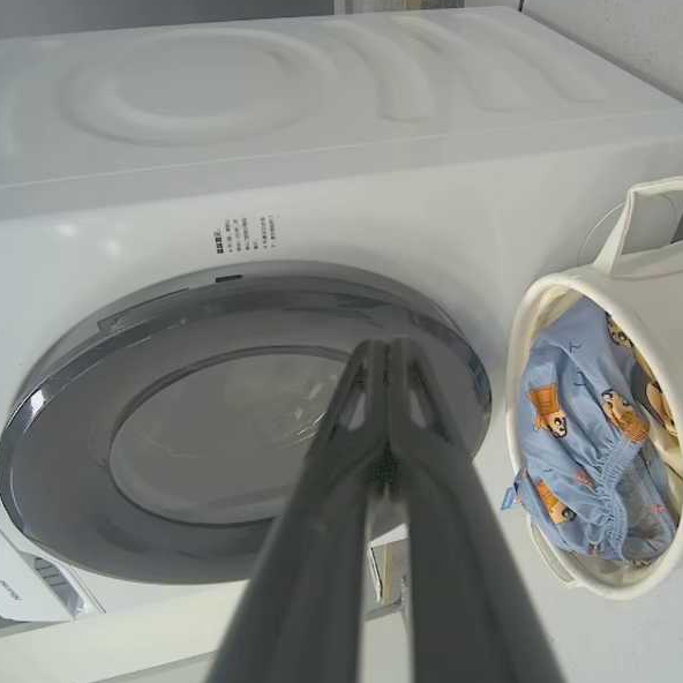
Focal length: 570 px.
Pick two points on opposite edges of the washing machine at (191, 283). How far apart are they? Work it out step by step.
Actual size ≈ 65.1 cm
Edge pixels: (171, 28), (215, 585)
Apparent size = √((215 − 171)² + (585 − 28)²) = 559 px
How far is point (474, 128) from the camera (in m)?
0.490
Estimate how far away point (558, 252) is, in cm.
56.5
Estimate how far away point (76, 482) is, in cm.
55.4
